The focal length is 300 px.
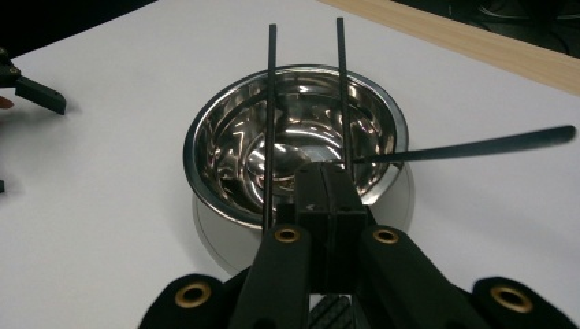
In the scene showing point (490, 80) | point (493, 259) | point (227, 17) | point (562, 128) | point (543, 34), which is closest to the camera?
point (562, 128)

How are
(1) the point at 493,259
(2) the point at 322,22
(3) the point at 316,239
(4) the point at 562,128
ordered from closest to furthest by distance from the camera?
(3) the point at 316,239, (4) the point at 562,128, (1) the point at 493,259, (2) the point at 322,22

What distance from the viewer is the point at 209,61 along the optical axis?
1.106 ft

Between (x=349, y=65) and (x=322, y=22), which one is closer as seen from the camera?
(x=349, y=65)

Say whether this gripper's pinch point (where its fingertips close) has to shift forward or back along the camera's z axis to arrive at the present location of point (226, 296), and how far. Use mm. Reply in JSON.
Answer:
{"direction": "back", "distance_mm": 53}

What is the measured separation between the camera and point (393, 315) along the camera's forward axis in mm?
54

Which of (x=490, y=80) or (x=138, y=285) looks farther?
(x=490, y=80)

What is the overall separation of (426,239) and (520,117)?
14.5cm

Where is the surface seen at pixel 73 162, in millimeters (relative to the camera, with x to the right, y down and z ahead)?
(-190, -3, 260)

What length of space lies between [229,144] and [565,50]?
182.3 cm

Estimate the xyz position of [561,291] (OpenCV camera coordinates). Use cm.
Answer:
(15.0, 6.9, 16.3)

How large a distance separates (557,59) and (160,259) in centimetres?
42.7

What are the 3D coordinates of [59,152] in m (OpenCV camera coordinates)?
(-0.210, -0.011, 0.270)

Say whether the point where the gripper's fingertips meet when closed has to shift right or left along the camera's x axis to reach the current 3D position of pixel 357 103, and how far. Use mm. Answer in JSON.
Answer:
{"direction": "right", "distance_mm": 40}

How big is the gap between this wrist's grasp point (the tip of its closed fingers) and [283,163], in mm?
109

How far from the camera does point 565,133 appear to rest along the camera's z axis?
4.32 inches

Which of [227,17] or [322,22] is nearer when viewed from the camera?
[322,22]

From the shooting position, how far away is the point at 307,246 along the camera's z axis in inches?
2.64

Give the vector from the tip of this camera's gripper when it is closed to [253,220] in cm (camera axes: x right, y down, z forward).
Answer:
(-2.7, 1.9, 3.7)

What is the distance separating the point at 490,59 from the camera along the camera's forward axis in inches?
12.78

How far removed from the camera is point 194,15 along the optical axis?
0.409 metres

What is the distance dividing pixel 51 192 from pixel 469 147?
0.299 metres

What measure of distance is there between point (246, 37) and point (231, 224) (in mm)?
251

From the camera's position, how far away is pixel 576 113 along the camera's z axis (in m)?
0.239

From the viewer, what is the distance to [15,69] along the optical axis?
27.6 cm

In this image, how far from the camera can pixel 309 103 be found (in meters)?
0.231

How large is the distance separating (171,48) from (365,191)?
31.7 centimetres
